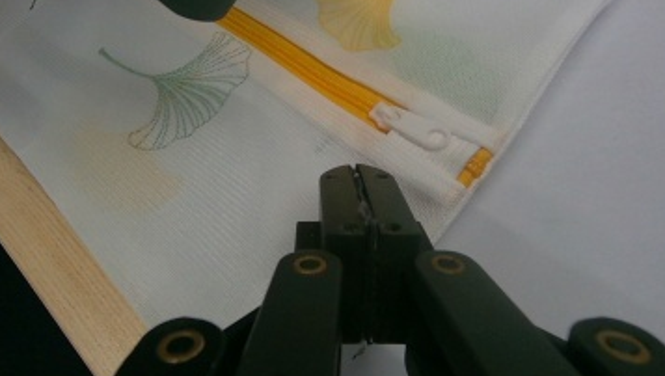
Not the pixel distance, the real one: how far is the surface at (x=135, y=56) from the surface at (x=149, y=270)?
8.7 centimeters
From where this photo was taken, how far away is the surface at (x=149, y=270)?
12.8 centimeters
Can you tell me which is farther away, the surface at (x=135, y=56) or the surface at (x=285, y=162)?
The surface at (x=135, y=56)
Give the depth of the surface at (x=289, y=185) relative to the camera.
12.8 centimeters
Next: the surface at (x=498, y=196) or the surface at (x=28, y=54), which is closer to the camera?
The surface at (x=498, y=196)
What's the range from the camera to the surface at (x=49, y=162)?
15.1 centimeters
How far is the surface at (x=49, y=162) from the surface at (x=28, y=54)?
5.9 centimeters
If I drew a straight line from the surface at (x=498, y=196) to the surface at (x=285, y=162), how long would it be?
6.4 centimeters
